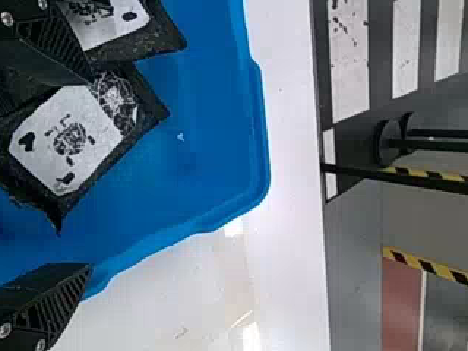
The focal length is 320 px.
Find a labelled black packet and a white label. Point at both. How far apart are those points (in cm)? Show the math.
Labelled black packet: at (43, 149), depth ≈ 20.0 cm
White label: at (69, 135), depth ≈ 21.0 cm
Offset in the image plane ≈ 1.6 cm
Depth offset = 21.0 − 20.0 = 1.0 cm
Distance = √(offset in the image plane² + depth offset²) = √(1.6² + 1.0²) = 1.9 cm
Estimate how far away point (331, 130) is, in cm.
178.7
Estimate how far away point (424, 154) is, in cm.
230.6
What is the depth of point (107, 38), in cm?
20.9
